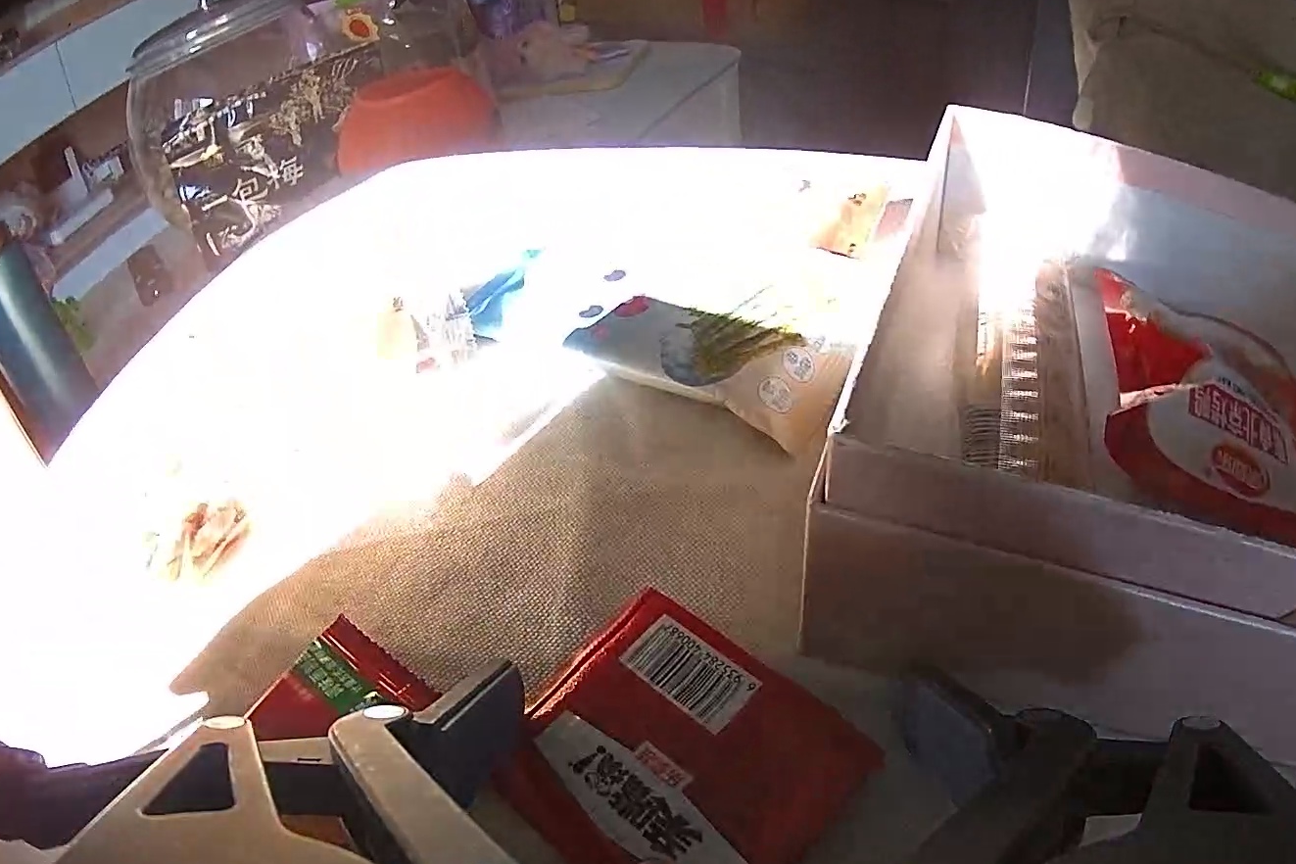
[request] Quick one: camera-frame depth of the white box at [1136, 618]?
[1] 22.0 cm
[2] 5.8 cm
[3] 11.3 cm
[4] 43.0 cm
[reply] [3]
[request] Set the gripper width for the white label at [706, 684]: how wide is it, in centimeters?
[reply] 1.5 cm.
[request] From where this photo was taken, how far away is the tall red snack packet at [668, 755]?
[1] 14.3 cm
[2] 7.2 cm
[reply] [1]
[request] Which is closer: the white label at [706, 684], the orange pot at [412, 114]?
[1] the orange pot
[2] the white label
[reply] [2]
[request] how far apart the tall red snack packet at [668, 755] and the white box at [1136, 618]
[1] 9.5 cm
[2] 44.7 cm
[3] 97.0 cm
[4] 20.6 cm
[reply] [1]
